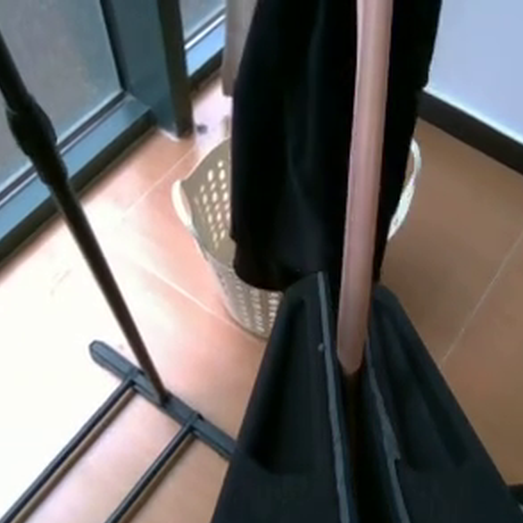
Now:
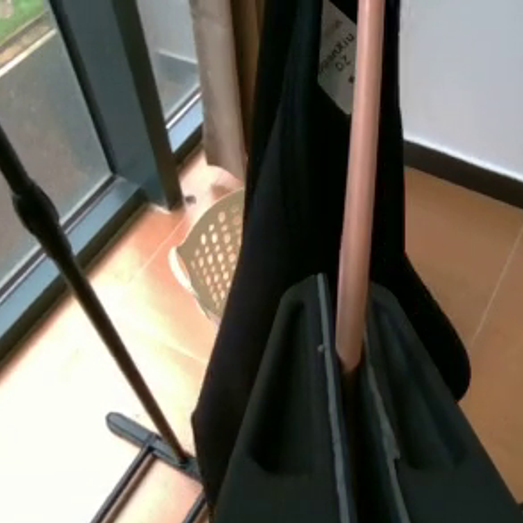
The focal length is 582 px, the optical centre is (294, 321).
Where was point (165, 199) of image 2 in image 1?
[175, 125]
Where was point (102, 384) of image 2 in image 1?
[89, 310]
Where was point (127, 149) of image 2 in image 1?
[141, 65]
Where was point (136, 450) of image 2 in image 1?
[117, 382]
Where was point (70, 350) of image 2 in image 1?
[60, 271]
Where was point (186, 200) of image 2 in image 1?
[197, 129]
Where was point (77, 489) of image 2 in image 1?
[53, 414]
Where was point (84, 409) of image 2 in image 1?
[67, 336]
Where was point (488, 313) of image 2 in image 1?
[491, 290]
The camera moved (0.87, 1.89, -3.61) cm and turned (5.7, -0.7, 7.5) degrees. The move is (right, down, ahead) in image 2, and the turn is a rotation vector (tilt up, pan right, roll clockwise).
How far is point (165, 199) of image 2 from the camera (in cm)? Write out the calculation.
Same point in image 1: (175, 125)
Lens distortion: small
With the camera's turn undone = (175, 125) rotated by (-5.7, 0.7, -7.5) degrees = (165, 204)
Shift in y = 204 - 199 = 5 px, too small to triangulate
Estimated depth ~ 158.6 cm
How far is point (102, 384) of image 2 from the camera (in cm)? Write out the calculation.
Same point in image 1: (89, 310)
Lens distortion: small
With the camera's turn undone = (89, 310) rotated by (-5.7, 0.7, -7.5) degrees = (100, 394)
Shift in y = 394 - 384 = 10 px
Pixels from centre = 394 - 321 = 73 px
Depth = (focal length * move down - pixels from centre * move ahead) / shift = (582 * 1.89 - 73 * (-3.61)) / 10 = (1099.98 - (-263.53)) / 10 = 1363.51 / 10 = 136.4 cm
